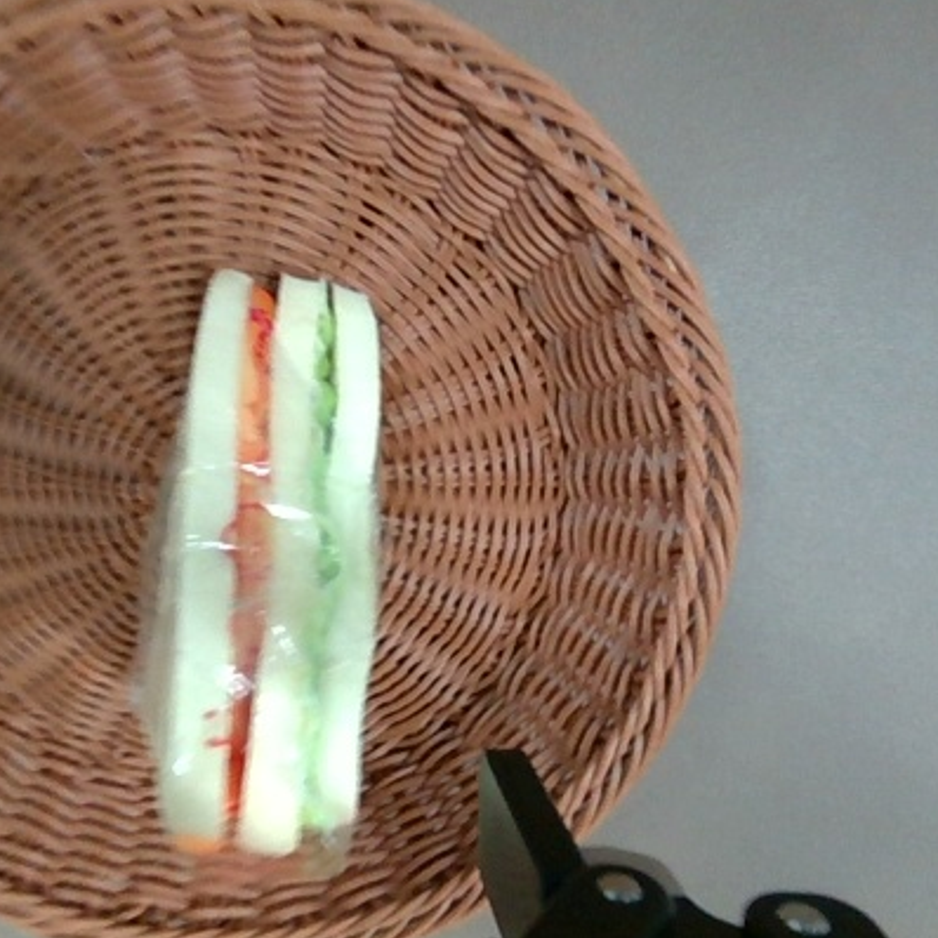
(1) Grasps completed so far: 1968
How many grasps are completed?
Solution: 1968 grasps
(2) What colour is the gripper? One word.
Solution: Black
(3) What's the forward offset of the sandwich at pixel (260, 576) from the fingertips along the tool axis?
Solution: 5.3 cm
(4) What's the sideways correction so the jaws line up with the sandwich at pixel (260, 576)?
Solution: left: 0.5 cm
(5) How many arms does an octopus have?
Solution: An octopus has eight arms.
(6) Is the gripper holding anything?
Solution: No, the visible part of the gripper isn't holding anything.
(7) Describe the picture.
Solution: A plastic-wrapped sandwich lies in a round brown wicker basket on a plain grey surface, with part of a black gripper at the bottom edge.
